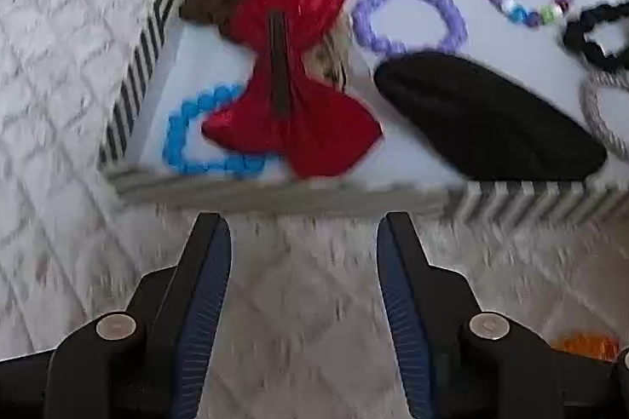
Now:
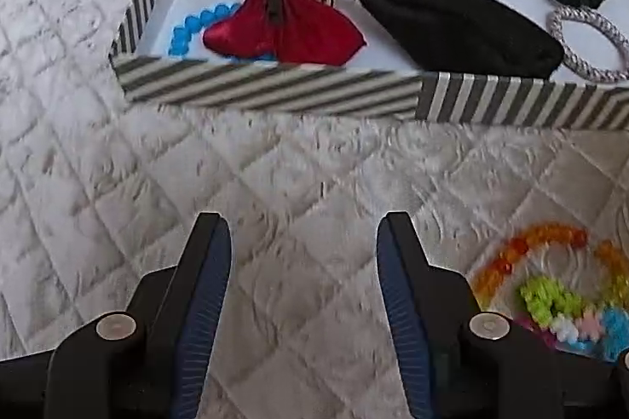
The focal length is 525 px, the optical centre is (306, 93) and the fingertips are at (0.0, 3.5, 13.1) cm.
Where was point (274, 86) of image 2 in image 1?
[283, 197]
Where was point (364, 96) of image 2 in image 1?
[383, 201]
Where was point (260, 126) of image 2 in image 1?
[268, 235]
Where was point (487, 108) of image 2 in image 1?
[518, 210]
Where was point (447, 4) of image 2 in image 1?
[474, 93]
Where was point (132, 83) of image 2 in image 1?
[127, 188]
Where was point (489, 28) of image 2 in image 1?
[522, 120]
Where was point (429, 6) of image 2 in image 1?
[455, 96]
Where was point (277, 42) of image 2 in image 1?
[284, 138]
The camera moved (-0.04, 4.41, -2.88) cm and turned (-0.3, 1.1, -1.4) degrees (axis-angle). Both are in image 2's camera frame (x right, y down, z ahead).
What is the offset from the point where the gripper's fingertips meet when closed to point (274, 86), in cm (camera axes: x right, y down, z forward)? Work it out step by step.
Match in image 1: (283, 197)
Lens distortion: small
Corrected for the turn = (283, 197) rotated by (0.3, -1.1, 1.4) degrees = (270, 194)
Shift in y = 194 - 86 = 108 px
Pixels from centre = 194 - 93 = 101 px
Depth = (focal length * move down - pixels from centre * move ahead) / shift = (525 * 4.41 - 101 * (-2.88)) / 108 = (2315.25 - (-290.88)) / 108 = 2606.13 / 108 = 24.1 cm
Right of the camera = (x - centre x) * depth / focal length = (274 - 306) * 24.1 / 525 = -1.5 cm
Down from the camera = (y - centre y) * depth / focal length = (86 - 93) * 24.1 / 525 = -0.3 cm
From the fingertips = (right, down, depth) - fingertips = (-1.5, -0.3, 24.1) - (0.0, 3.5, 13.1) = (-1.5, -3.8, 11.0) cm
Between the fingers? no
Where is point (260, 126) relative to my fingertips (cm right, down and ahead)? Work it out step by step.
Match in image 1: (268, 235)
Lens distortion: small
Corrected for the turn = (268, 235) rotated by (0.3, -1.1, 1.4) degrees = (254, 231)
Shift in y = 231 - 126 = 105 px
Pixels from centre = 231 - 93 = 138 px
Depth = (focal length * move down - pixels from centre * move ahead) / shift = (525 * 4.41 - 138 * (-2.88)) / 105 = (2315.25 - (-397.44)) / 105 = 2712.69 / 105 = 25.8 cm
Right of the camera = (x - centre x) * depth / focal length = (260 - 306) * 25.8 / 525 = -2.3 cm
Down from the camera = (y - centre y) * depth / focal length = (126 - 93) * 25.8 / 525 = 1.6 cm
From the fingertips = (right, down, depth) - fingertips = (-2.3, 1.6, 25.8) - (0.0, 3.5, 13.1) = (-2.3, -1.9, 12.7) cm
Between the fingers? no
